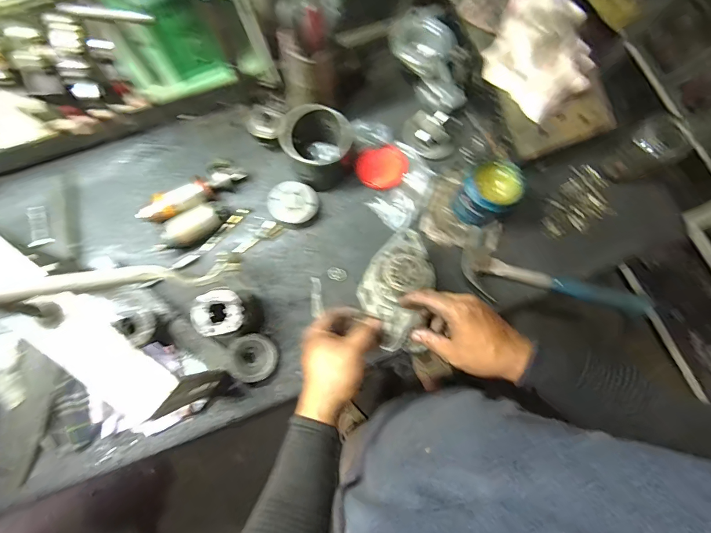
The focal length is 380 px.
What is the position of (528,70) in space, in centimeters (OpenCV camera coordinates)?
(28.6, -32.5, 63.0)

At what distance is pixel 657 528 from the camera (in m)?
0.200

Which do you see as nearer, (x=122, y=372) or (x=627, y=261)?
(x=122, y=372)

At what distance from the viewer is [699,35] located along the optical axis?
3.900 ft

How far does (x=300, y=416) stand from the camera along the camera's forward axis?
0.435 metres

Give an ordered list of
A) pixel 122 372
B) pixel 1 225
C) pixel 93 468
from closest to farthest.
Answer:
pixel 122 372
pixel 93 468
pixel 1 225

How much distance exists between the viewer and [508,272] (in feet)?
2.208

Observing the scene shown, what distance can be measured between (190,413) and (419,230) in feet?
1.680

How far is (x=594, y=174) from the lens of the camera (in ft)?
2.377

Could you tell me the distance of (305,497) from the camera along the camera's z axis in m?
0.387

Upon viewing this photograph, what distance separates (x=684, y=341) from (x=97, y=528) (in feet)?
6.918

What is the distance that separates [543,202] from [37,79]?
2.635 feet

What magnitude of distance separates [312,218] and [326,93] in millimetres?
216

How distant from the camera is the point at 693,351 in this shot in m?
1.290

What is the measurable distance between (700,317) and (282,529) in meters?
1.517

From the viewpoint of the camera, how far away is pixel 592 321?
4.921ft

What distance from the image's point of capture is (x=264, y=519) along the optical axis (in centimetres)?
37.9

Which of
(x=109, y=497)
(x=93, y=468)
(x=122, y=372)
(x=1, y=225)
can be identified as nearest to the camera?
(x=122, y=372)

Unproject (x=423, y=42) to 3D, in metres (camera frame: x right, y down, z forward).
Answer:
(0.127, -0.422, 0.715)

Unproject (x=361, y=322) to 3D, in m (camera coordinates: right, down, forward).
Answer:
(0.007, 0.073, 0.497)

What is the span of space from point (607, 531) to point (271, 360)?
0.523m

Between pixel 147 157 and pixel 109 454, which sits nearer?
pixel 109 454

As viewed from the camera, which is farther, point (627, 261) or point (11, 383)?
point (627, 261)
